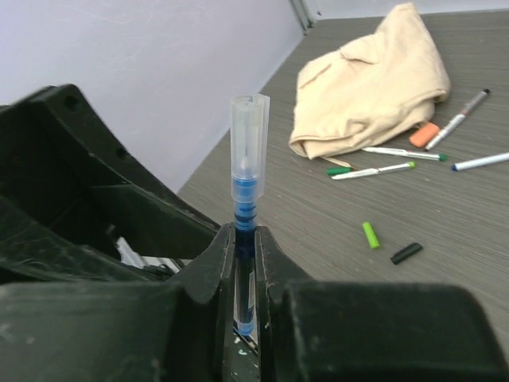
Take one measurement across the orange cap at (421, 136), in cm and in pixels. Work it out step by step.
Real size ≈ 4.4 cm
Opposite edges: (413, 145), (434, 124)
Size in pixels = √((434 − 413)² + (145 − 124)²) = 30 px
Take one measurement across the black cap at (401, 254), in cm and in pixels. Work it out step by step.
Real size ≈ 4.3 cm
Opposite edges: (391, 261), (420, 244)
Size in pixels = √((420 − 391)² + (261 − 244)²) = 34 px
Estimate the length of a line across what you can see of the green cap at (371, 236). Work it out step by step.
Real size ≈ 4.1 cm
Opposite edges: (366, 222), (376, 248)
Size in pixels = √((376 − 366)² + (248 − 222)²) = 28 px
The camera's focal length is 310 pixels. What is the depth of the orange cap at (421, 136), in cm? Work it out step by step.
Depth = focal length × real size ÷ size in pixels = 310 × 4.4 ÷ 30 = 45.5 cm
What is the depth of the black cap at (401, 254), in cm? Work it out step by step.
Depth = focal length × real size ÷ size in pixels = 310 × 4.3 ÷ 34 = 39.2 cm
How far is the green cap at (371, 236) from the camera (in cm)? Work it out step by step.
Depth = focal length × real size ÷ size in pixels = 310 × 4.1 ÷ 28 = 45.4 cm
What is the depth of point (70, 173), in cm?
15.7
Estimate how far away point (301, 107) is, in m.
0.639
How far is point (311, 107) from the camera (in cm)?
59.1
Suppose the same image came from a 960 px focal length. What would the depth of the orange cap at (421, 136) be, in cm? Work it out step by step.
Depth = focal length × real size ÷ size in pixels = 960 × 4.4 ÷ 30 = 140.8 cm
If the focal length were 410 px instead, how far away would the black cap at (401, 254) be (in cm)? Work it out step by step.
Depth = focal length × real size ÷ size in pixels = 410 × 4.3 ÷ 34 = 51.9 cm
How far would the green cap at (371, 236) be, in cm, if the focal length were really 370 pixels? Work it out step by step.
Depth = focal length × real size ÷ size in pixels = 370 × 4.1 ÷ 28 = 54.2 cm
